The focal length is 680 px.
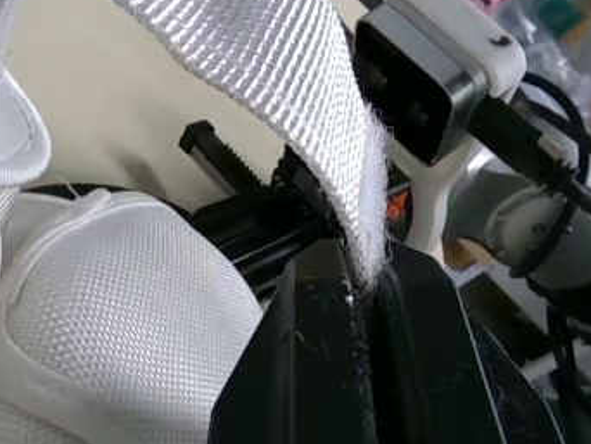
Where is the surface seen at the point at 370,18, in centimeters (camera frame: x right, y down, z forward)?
(2.3, -6.2, 20.5)

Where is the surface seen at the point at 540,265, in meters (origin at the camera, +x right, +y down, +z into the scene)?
(0.107, 0.019, 0.299)

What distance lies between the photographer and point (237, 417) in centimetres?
6.1

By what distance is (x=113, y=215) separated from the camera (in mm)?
139

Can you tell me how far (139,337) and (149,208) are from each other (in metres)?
0.035

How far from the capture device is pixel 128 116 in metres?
0.284

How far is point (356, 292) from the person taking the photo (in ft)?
0.245

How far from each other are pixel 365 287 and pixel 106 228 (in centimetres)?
7.5

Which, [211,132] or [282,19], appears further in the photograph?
[211,132]

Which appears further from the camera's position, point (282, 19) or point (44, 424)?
point (44, 424)

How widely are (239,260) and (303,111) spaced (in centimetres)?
13.8

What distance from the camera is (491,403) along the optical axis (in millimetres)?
62

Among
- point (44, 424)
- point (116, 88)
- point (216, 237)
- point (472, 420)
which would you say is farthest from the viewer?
point (116, 88)

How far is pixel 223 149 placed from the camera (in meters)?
0.258

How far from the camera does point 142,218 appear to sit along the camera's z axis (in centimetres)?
14.4

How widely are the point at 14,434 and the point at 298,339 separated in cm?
6.3

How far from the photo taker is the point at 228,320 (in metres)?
0.145

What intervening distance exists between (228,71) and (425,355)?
0.034 meters

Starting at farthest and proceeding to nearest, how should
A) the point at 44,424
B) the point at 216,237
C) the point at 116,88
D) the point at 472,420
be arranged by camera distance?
the point at 116,88
the point at 216,237
the point at 44,424
the point at 472,420

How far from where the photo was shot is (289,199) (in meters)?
0.231

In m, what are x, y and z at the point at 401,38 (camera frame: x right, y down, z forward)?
(0.032, -0.055, 0.203)

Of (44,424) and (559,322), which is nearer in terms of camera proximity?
(44,424)
